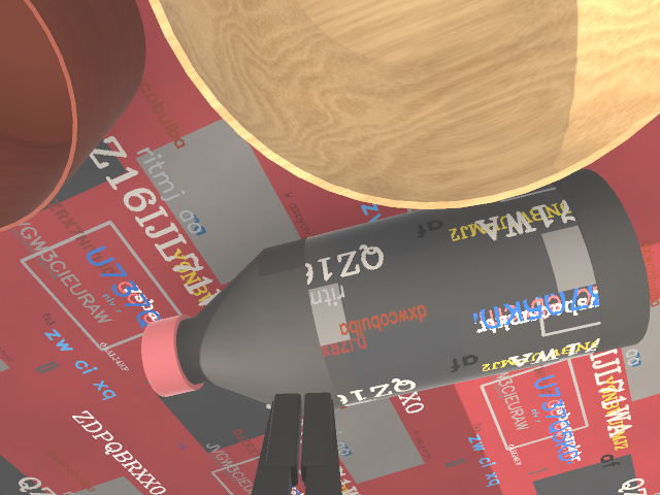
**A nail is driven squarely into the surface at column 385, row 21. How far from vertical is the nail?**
Roughly 0 degrees.

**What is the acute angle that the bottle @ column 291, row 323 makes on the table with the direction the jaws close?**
Roughly 13 degrees.

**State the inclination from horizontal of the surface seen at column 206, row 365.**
Roughly 33 degrees.

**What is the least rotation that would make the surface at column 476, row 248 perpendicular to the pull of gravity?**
Roughly 60 degrees.

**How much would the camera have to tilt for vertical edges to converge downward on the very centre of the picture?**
Roughly 32 degrees.

